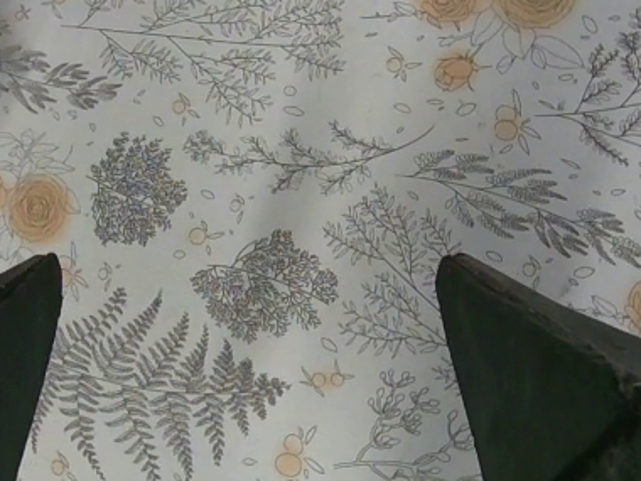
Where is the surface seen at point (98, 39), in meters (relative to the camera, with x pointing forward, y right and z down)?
(0.365, -0.128, -0.116)

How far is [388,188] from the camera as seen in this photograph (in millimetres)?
334

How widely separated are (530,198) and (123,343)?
21.9 cm

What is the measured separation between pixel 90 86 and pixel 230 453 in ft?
0.702

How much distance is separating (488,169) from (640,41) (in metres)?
0.093

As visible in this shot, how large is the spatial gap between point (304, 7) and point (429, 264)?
0.150m

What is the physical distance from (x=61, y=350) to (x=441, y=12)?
10.61 inches

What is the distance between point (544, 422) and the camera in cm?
10.3

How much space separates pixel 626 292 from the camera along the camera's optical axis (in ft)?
1.032

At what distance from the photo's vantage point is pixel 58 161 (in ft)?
1.191

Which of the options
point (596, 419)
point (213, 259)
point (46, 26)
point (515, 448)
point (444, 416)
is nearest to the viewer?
point (596, 419)

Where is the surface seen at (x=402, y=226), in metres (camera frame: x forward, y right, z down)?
(0.331, 0.040, -0.007)

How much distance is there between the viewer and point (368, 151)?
33.7 centimetres

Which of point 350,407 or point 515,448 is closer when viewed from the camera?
point 515,448

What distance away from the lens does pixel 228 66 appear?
35.1cm

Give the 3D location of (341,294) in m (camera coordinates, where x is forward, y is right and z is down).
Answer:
(0.334, 0.010, 0.026)

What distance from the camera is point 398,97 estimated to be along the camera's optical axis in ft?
1.104

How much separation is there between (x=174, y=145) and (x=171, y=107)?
0.073 feet

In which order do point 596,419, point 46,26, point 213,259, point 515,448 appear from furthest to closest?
point 46,26 → point 213,259 → point 515,448 → point 596,419

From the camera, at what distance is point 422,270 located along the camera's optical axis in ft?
1.078

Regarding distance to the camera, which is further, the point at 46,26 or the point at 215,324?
the point at 46,26

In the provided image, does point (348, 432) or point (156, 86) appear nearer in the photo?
point (348, 432)

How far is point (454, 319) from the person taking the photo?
0.481 feet
